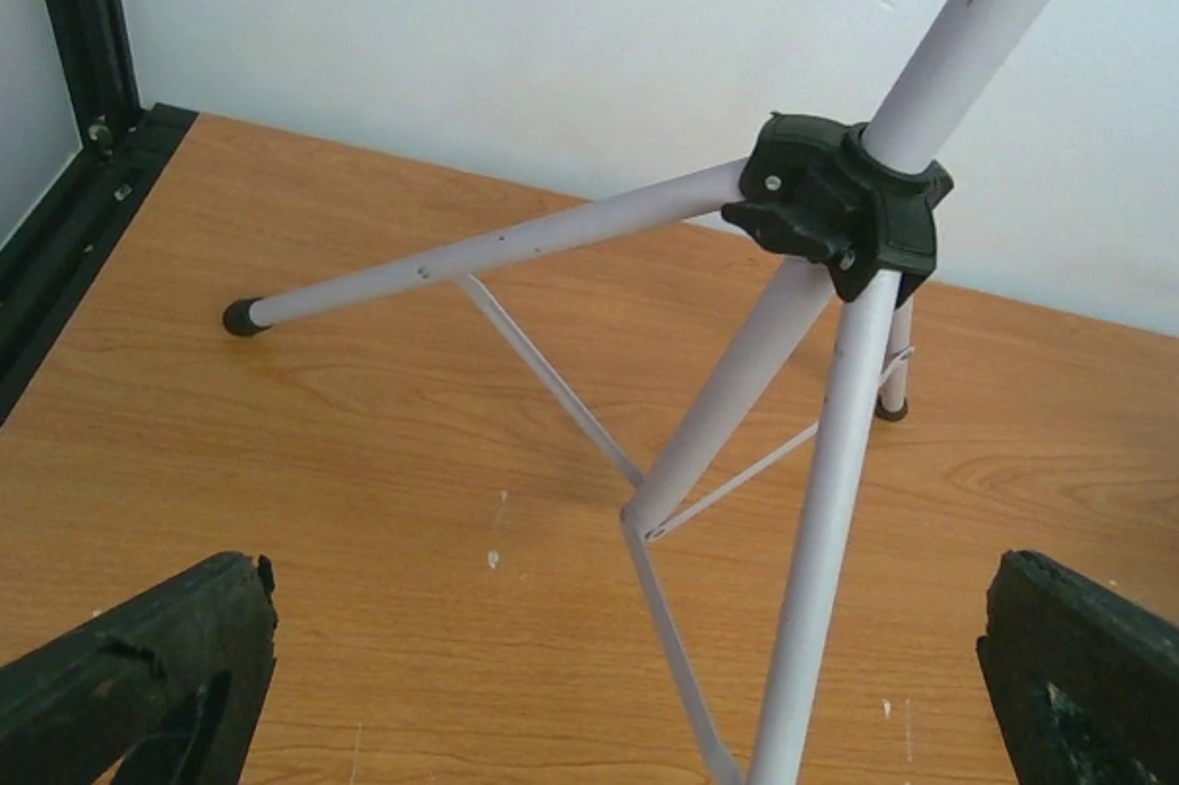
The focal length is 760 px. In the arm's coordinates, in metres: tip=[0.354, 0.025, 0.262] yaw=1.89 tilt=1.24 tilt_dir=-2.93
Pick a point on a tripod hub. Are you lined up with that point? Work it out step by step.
Tripod hub: pixel (838, 204)
Spot straight below the gripper: below the picture
Error right in the picture: about 0.059 m
Error up in the picture: about 0.116 m
Picture right, in the arm's axes = (cos(yaw), sin(yaw)) = (cos(1.89), sin(1.89)) = (-0.314, 0.949)
Picture up, in the arm's axes = (-sin(yaw), cos(yaw)) = (-0.949, -0.314)
Move = error right * picture right + error up * picture up = 0.059 * (-0.314, 0.949) + 0.116 * (-0.949, -0.314) = (-0.129, 0.020) m
Target = tip + move = (0.354, 0.025) + (-0.129, 0.020) = (0.225, 0.045) m
Distance to move = sqrt((-0.129)^2 + 0.020^2) = 0.131 m
Lined up (within 0.02 m)? 0.131 >= 0.02, so no
